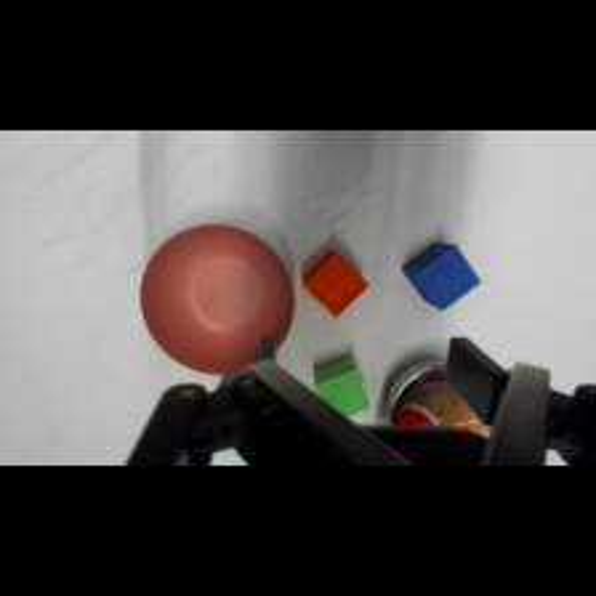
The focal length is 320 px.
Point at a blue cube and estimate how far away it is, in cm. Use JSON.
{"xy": [440, 275], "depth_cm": 36.9}
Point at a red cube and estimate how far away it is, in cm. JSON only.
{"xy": [336, 283], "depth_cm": 36.9}
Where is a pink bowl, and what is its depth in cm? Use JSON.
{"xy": [216, 296], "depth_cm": 41.4}
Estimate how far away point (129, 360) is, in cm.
42.9
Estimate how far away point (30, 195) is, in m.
0.38
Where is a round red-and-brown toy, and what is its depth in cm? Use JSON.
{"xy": [424, 400], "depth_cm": 39.1}
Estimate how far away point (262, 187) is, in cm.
39.2
